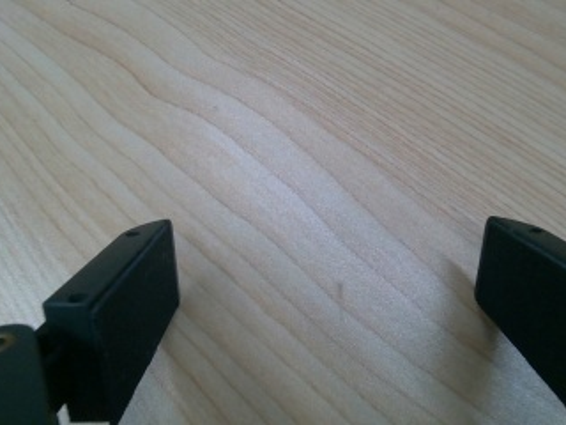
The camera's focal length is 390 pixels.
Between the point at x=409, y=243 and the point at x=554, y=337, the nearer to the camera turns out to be the point at x=554, y=337.
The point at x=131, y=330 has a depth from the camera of 6.5 centimeters.
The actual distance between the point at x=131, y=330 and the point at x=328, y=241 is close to 6.1 centimeters.
